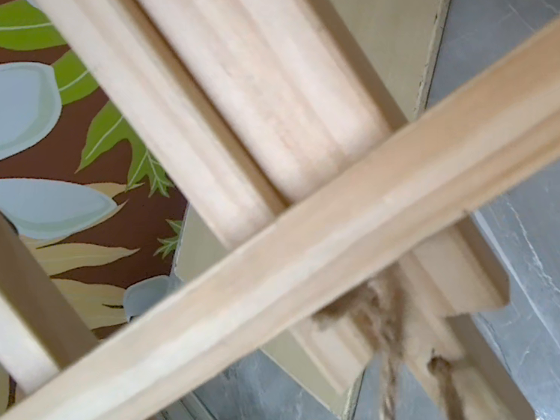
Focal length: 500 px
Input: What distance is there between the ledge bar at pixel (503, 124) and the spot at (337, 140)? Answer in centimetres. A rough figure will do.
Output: ~4 cm.
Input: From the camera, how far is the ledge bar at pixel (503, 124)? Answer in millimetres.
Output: ~62 mm.
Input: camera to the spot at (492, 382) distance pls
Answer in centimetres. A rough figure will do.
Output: ~11 cm.
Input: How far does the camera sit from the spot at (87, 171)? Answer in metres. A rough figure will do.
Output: ~0.63 m.
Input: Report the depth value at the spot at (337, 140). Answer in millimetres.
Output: ~94 mm.
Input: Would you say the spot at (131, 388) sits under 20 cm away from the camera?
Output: Yes.
